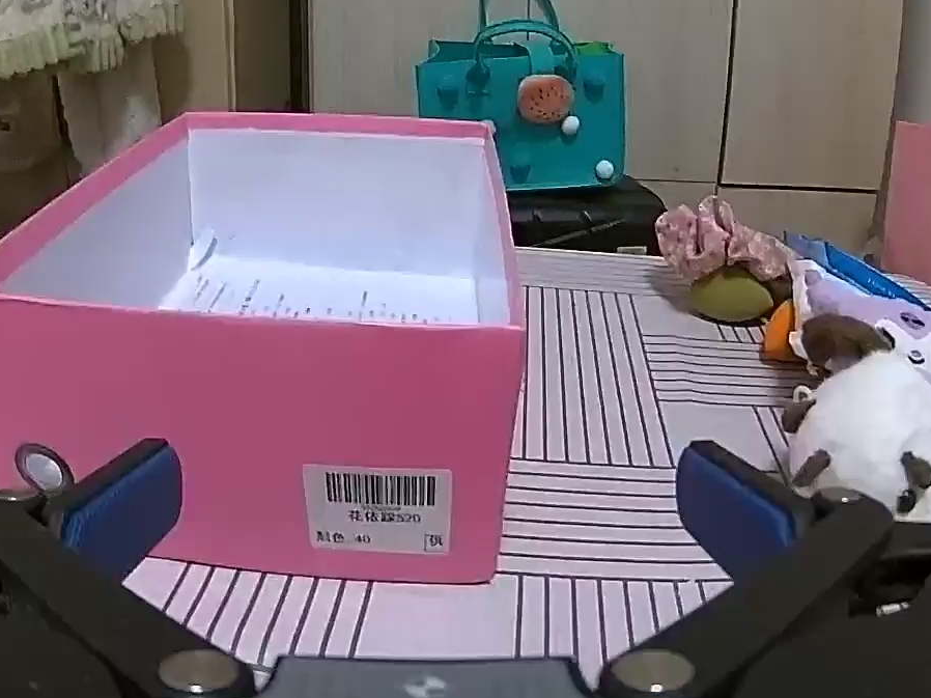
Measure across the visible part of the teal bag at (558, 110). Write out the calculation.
True size ≈ 29.2 cm
Edges: (474, 39), (623, 165)
Size in the image = √((623 − 474)² + (165 − 39)²) = 195 px
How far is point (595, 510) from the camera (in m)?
0.312
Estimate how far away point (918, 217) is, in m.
1.017
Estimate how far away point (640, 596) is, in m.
0.264
